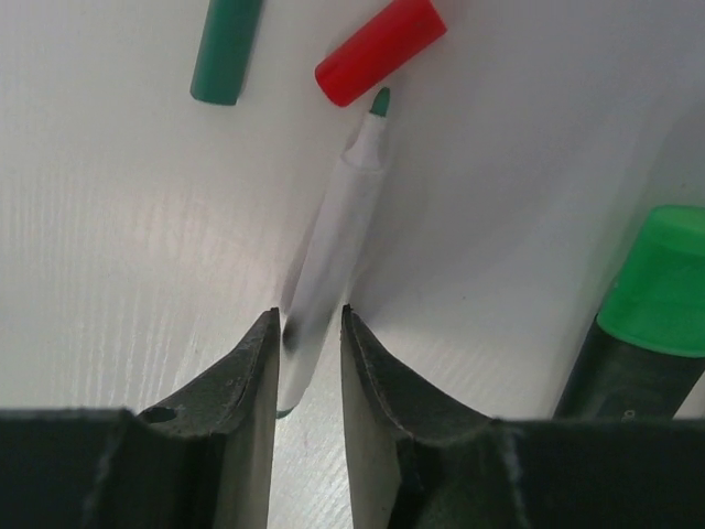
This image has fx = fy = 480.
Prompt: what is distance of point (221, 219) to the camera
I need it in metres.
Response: 0.143

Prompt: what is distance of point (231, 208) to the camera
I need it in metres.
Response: 0.141

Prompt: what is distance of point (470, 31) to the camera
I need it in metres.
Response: 0.110

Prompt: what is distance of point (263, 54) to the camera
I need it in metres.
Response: 0.120

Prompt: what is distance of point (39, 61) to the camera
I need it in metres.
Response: 0.131

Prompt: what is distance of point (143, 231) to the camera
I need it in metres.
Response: 0.150

